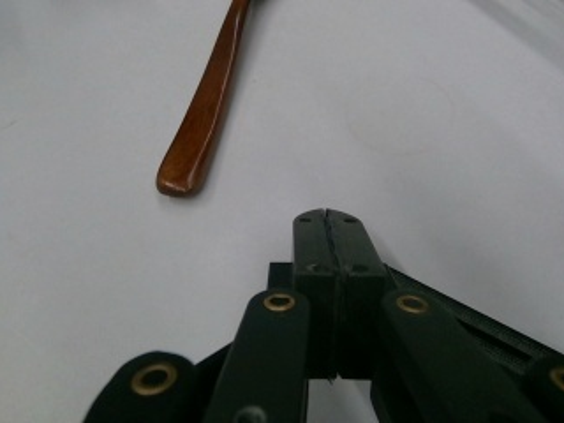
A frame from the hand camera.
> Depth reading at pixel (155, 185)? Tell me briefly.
About 141 millimeters.
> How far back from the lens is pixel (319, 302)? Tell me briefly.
71 millimeters, roughly.
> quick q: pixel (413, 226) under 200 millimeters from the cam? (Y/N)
Y
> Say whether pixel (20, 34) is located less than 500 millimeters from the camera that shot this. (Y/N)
Y
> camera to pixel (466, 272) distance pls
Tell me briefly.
110 millimeters, roughly.
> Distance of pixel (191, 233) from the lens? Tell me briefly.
Close to 129 millimeters.
